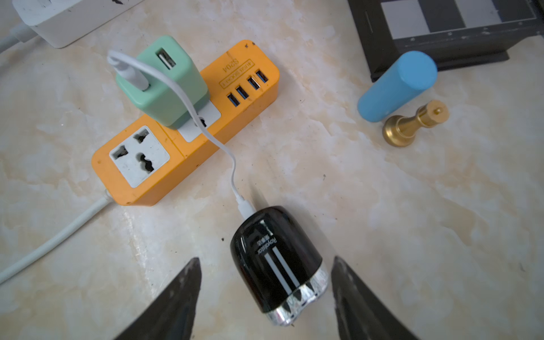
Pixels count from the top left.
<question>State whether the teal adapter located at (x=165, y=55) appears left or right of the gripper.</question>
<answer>left</answer>
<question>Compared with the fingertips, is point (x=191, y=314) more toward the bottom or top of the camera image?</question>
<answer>bottom</answer>
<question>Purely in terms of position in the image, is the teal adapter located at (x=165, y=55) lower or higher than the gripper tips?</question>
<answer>higher</answer>
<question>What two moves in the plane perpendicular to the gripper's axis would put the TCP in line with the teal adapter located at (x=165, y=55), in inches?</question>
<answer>2.4 left / 3.6 up</answer>
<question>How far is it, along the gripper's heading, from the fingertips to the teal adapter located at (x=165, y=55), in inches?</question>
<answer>2.6</answer>
